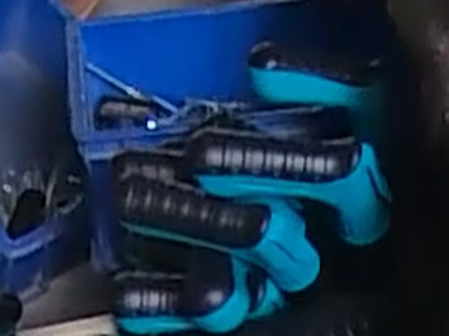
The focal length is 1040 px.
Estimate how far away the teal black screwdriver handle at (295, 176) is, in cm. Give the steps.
Edges: (189, 142), (390, 215)
Actual size ≈ 13.4 cm
Apparent size = √((390 - 189)² + (215 - 142)²) = 214 px
Depth = focal length × actual size / apparent size = 1040 × 13.4 / 214 = 65.1 cm
